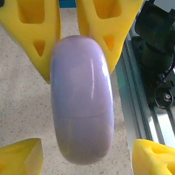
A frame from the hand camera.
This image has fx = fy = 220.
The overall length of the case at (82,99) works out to 4.3cm.
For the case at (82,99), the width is 1.8cm.
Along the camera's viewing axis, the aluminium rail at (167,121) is 38.3cm out.
